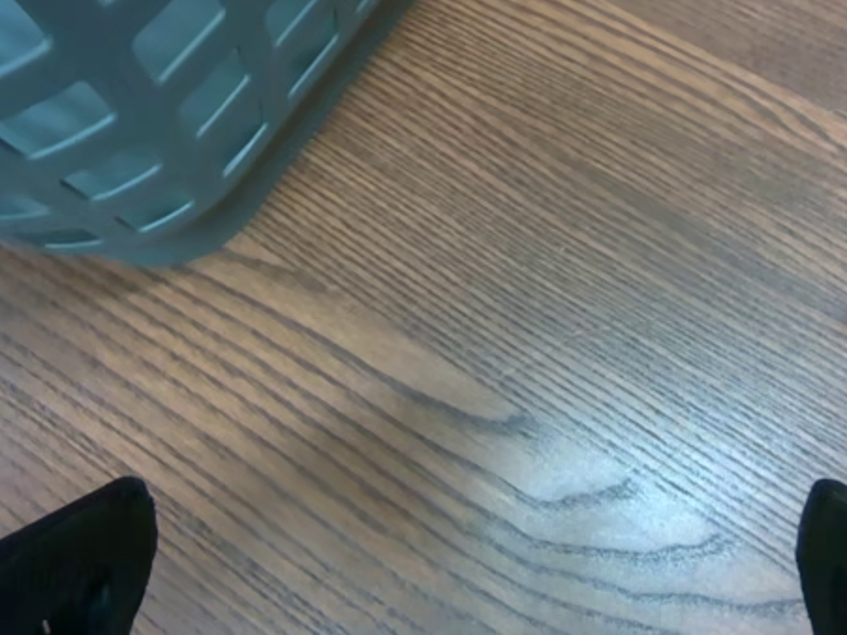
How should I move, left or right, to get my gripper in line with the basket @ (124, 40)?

Left.

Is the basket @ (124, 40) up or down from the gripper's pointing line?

Up.

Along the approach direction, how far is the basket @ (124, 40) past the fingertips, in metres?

Approximately 0.050 metres.

